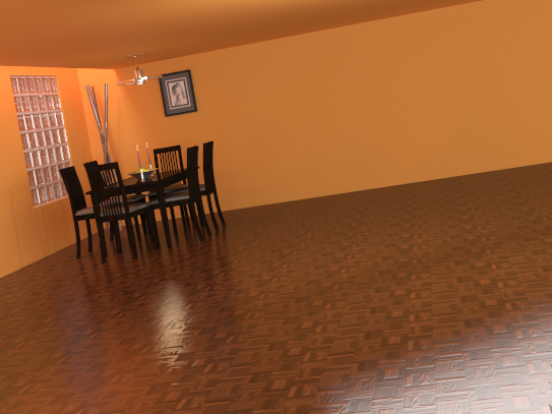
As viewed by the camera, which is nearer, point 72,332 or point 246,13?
point 72,332

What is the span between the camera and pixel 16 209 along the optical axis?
7.96m

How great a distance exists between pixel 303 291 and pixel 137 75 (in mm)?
3989

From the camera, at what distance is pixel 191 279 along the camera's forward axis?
5.96m

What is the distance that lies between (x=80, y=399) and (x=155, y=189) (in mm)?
3992

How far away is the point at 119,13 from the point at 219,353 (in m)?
2.22

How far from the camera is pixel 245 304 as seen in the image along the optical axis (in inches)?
193

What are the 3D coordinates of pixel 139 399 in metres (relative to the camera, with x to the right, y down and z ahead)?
(-0.53, 0.74, 3.54)

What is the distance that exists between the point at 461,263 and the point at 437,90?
4478mm

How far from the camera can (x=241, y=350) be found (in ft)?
13.1

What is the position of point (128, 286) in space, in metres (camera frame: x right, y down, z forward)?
(-0.99, 0.53, 6.09)

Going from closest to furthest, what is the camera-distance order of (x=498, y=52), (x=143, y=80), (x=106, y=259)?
(x=106, y=259) < (x=143, y=80) < (x=498, y=52)

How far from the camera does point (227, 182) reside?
969cm

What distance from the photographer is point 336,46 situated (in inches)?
366

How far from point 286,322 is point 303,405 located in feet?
3.96

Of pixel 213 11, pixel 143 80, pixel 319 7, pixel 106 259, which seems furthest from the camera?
pixel 143 80

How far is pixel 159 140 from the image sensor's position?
384 inches

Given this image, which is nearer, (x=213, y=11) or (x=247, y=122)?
(x=213, y=11)

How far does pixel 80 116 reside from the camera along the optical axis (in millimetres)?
9721

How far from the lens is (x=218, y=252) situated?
271 inches

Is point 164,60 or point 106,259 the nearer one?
point 106,259

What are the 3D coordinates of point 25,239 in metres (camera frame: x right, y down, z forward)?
(-2.24, 0.29, 8.06)

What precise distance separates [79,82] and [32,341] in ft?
17.7
